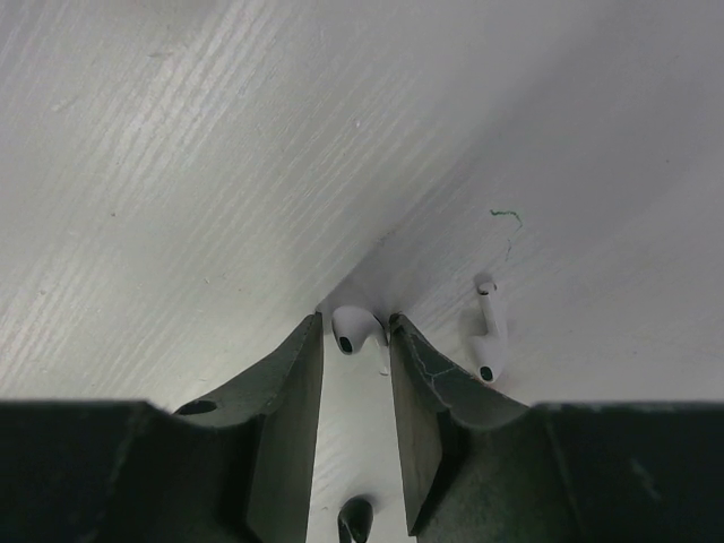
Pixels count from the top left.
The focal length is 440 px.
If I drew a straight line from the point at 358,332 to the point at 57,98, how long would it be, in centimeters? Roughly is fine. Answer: 11
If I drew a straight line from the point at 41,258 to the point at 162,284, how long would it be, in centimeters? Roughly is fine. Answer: 4
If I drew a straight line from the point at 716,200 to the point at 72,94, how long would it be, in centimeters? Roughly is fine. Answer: 18
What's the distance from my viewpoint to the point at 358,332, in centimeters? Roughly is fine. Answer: 14
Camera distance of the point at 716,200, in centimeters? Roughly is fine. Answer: 13
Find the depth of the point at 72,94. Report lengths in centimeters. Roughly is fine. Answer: 12
